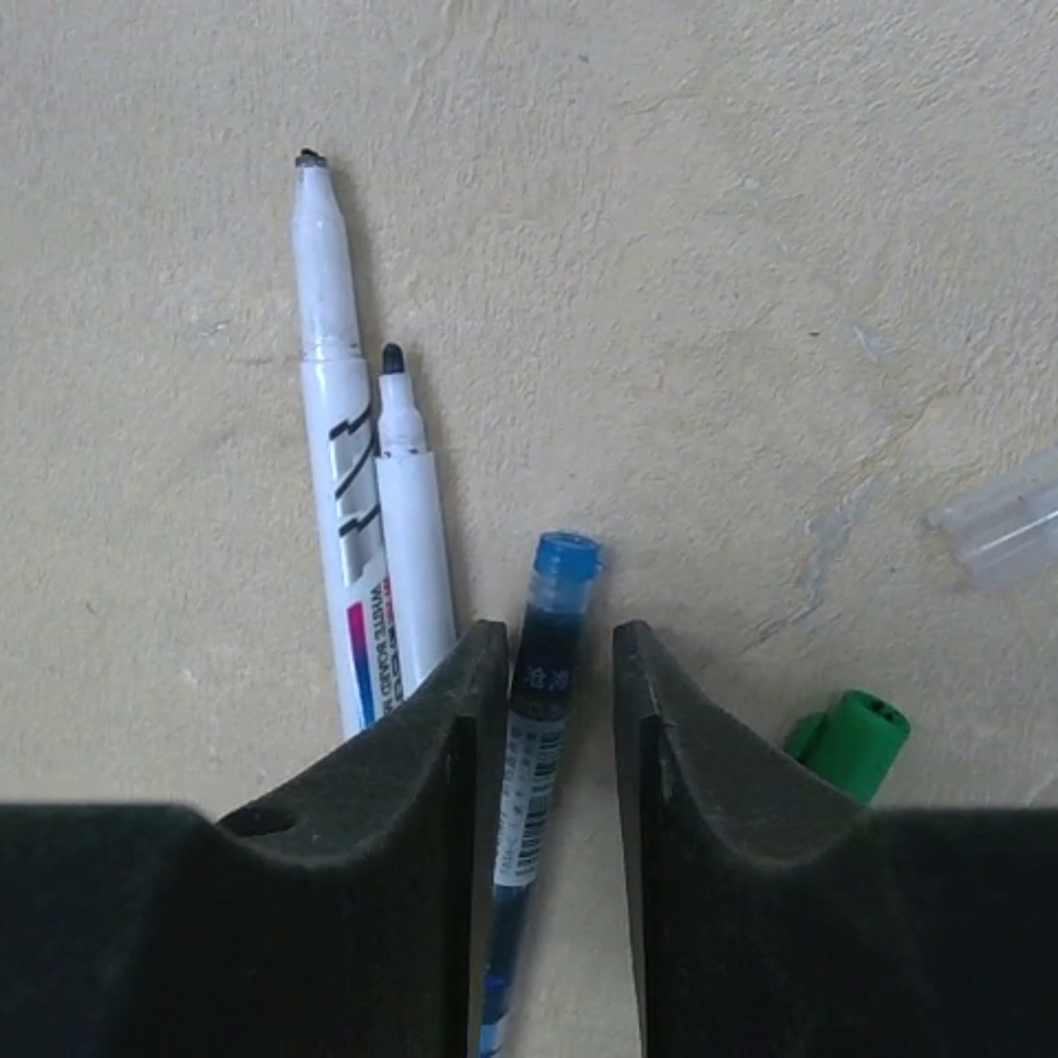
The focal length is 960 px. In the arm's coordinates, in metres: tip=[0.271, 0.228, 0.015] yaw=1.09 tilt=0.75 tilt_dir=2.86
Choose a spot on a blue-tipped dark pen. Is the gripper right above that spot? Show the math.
Blue-tipped dark pen: at (560, 574)
Going straight down, the gripper lands at: (558, 643)
Gap right in the picture ≈ 0.001 m
Gap up in the picture ≈ 0.011 m
Picture right, in the arm's axes = (cos(yaw), sin(yaw)) = (cos(1.09), sin(1.09)) = (0.462, 0.887)
Picture up, in the arm's axes = (-sin(yaw), cos(yaw)) = (-0.887, 0.462)
Move = gap right × picture right + gap up × picture up = 0.001 × (0.462, 0.887) + 0.011 × (-0.887, 0.462) = (-0.009, 0.006) m
Target = tip + move = (0.271, 0.228) + (-0.009, 0.006) = (0.262, 0.234) m
Length of the move = √((-0.009)² + 0.006²) = 0.011 m
Lined up (within 0.02 m)? 0.011 < 0.02, so yes
